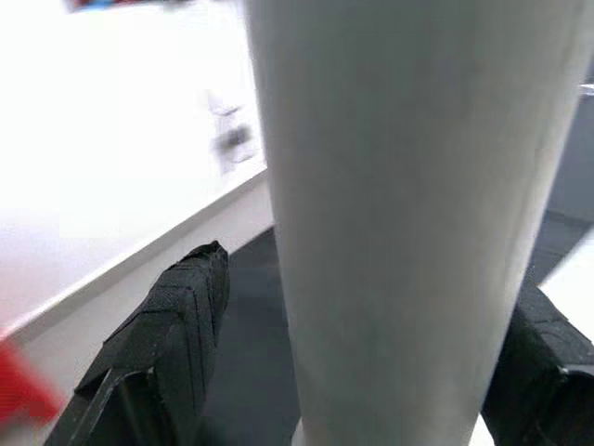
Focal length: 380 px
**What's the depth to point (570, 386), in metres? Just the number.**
0.059

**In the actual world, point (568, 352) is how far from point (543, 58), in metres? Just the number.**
0.048

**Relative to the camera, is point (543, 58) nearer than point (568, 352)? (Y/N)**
Y.

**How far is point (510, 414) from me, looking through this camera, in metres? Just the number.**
0.067

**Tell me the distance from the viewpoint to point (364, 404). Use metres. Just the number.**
0.063

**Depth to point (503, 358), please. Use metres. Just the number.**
0.069

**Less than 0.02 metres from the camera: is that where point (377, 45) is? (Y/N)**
N.

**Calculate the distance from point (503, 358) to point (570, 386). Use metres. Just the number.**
0.012

